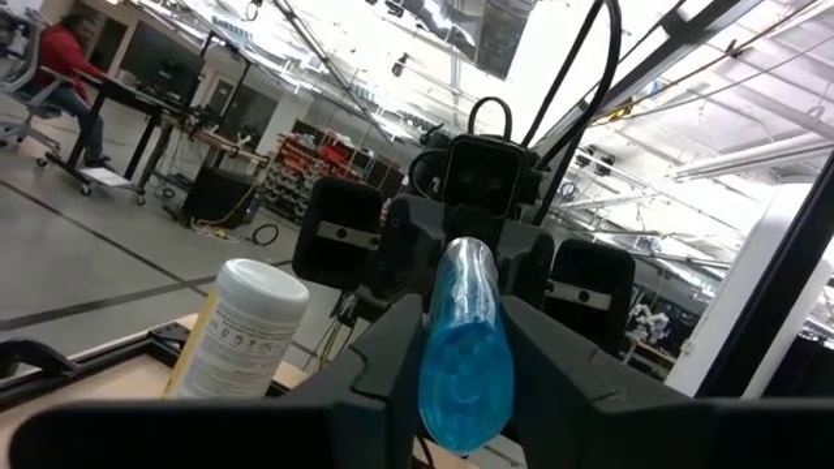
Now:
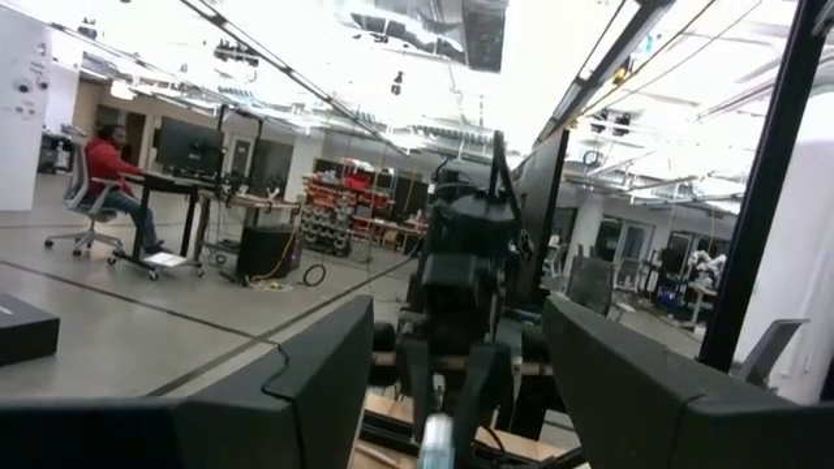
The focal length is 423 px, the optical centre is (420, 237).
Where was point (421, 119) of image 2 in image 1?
[414, 108]
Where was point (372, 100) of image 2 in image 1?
[369, 76]
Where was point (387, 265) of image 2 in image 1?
hidden
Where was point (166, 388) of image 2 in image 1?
[57, 313]
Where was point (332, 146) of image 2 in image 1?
[318, 113]
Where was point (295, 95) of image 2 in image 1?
[292, 49]
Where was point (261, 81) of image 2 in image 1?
[260, 22]
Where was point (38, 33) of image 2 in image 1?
out of view
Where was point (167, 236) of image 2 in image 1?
[115, 154]
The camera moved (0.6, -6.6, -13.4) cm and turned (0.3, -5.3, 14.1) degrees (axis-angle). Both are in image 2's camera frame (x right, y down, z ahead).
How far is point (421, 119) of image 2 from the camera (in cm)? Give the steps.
In image 1: (414, 108)
Lens distortion: small
Corrected for the turn = (414, 108) rotated by (-0.3, 5.3, -14.1) degrees = (422, 111)
Shift in y = 111 - 119 = -8 px, too small to triangulate
Depth by eye ~ 481.7 cm
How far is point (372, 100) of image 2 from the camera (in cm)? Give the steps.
In image 1: (369, 76)
Lens distortion: small
Corrected for the turn = (369, 76) rotated by (-0.3, 5.3, -14.1) degrees = (371, 93)
Shift in y = 93 - 100 = -7 px, too small to triangulate
Depth by eye ~ 485.8 cm
